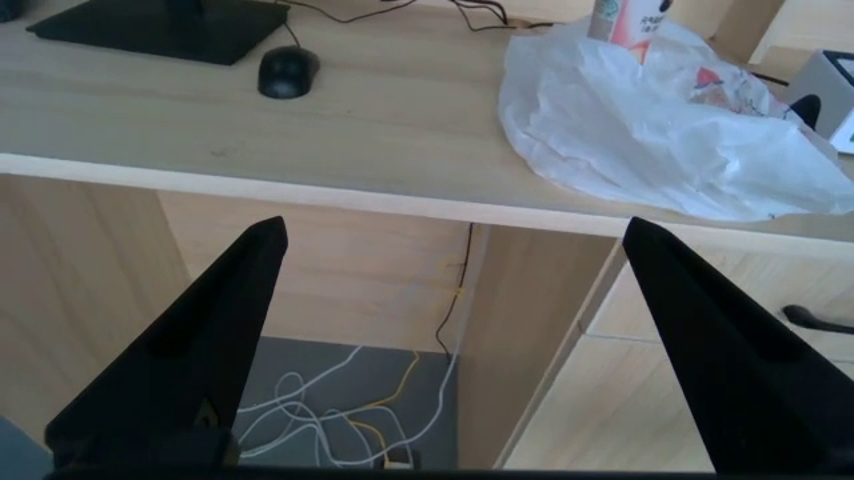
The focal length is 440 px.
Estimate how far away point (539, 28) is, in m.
0.648
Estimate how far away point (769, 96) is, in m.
0.422
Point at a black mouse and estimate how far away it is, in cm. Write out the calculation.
Pixel: (288, 68)
Endpoints: (259, 72), (315, 72)
Apparent span = 315 - 259 = 56 px
Actual span: about 5.2 cm
Distance from the camera = focal length * actual span / apparent span = 440 * 5.2 / 56 = 40.9 cm
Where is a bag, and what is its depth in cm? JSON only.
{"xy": [669, 134], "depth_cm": 27.0}
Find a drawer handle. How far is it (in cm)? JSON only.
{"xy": [798, 315], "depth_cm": 39.3}
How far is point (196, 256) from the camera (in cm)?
100.7
